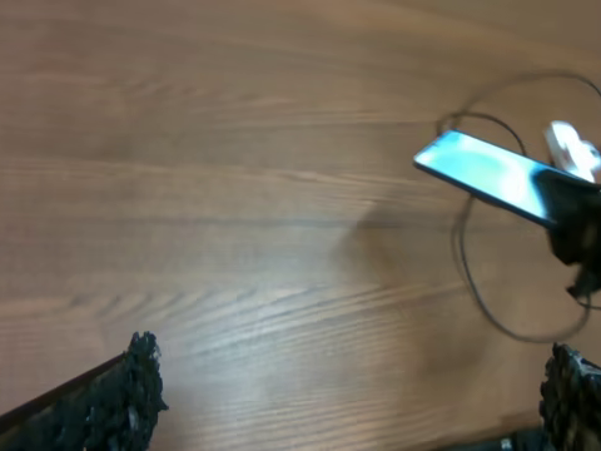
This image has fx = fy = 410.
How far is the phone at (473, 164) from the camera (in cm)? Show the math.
Real size: about 13.2 cm
Edge pixels: (429, 145), (549, 197)
Size in the image = sqrt((549 - 429)^2 + (197 - 145)^2) = 131 px
Distance from the camera = focal length * real size / size in the image = 410 * 13.2 / 131 = 41.3 cm
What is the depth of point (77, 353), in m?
0.406
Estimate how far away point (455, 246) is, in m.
0.614
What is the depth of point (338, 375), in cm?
48.8
